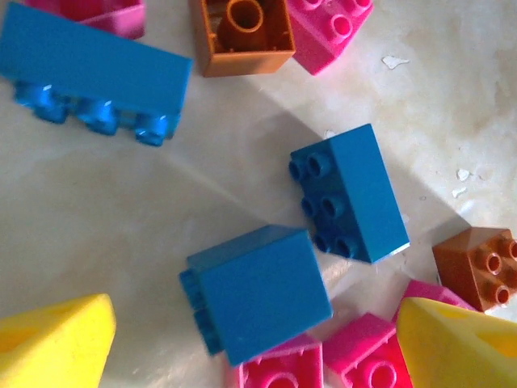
### I'd like to know which is nearer the camera: the magenta brick @ [417, 288] or the blue lego @ [67, 68].
The blue lego

### Do you know how wide the blue brick @ [349, 201] is? A rough figure will do. Say it as you would aloud.
Three centimetres

### how far away is the blue lego @ [67, 68] from the blue brick @ [349, 201]
A rough figure will do. Say it as you would aloud.
Nine centimetres

### Find the distance between the pink brick @ [363, 357] and the magenta brick @ [417, 288]. A rough figure will do. Say it as you would aloud.
Five centimetres

